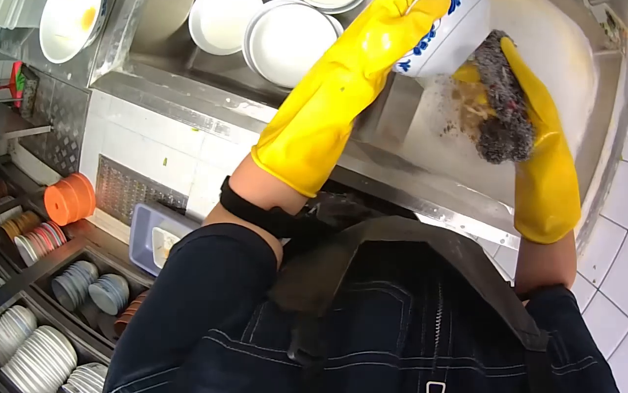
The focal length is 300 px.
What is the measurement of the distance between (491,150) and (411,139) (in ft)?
0.946

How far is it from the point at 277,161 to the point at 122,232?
172.7 centimetres

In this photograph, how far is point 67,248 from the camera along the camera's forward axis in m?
1.271

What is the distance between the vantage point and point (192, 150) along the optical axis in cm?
136.2

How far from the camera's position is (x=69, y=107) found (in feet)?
4.385

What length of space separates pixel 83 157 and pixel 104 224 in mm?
433

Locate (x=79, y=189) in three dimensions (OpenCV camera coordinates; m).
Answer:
(-1.389, -0.001, 1.392)

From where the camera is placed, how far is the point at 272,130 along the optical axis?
0.292m

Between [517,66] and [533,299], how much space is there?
28.8 centimetres

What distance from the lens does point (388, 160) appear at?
1.631 feet

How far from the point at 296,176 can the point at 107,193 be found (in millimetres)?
1713

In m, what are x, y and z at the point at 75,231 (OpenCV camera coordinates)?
(-1.505, 0.268, 1.468)

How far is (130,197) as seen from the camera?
1.473 meters

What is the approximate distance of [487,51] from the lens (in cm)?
26.9

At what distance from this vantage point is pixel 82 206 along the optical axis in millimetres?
1394

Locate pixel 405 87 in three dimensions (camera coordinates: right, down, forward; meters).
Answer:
(0.152, -0.177, 0.458)

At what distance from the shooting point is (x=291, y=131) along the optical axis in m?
0.260

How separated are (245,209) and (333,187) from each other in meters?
0.248
